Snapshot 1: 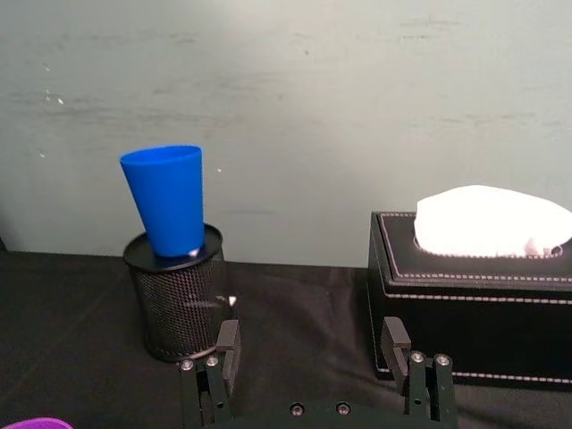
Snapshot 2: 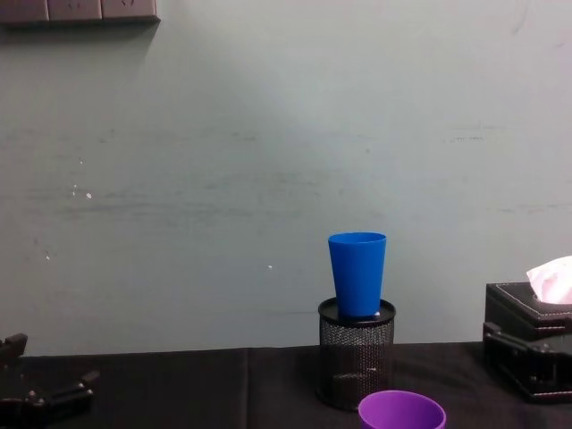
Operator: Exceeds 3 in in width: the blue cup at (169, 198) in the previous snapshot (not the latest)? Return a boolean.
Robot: false
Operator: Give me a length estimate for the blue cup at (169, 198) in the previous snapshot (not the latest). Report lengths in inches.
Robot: I'd say 3.8 in.
